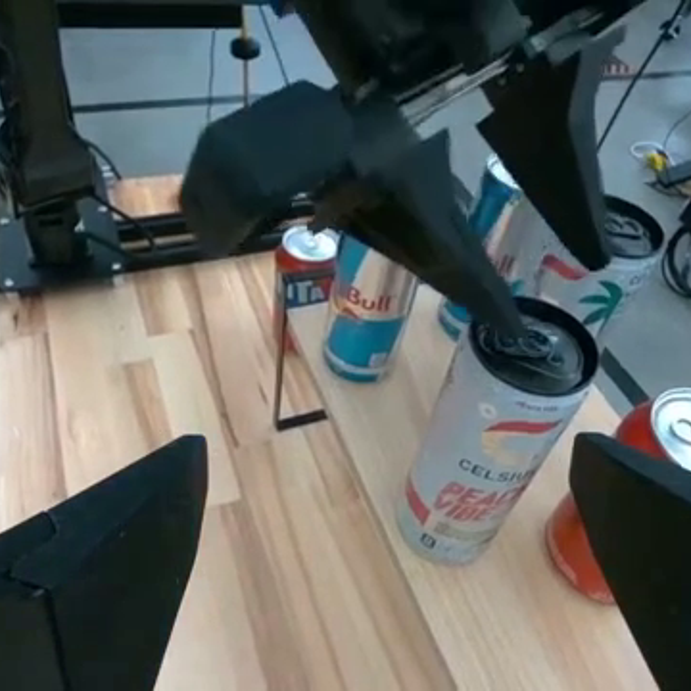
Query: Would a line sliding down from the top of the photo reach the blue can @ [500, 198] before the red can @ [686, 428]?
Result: yes
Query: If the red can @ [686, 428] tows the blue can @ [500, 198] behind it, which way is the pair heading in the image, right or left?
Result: right
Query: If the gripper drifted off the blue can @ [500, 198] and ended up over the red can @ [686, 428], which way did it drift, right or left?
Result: right
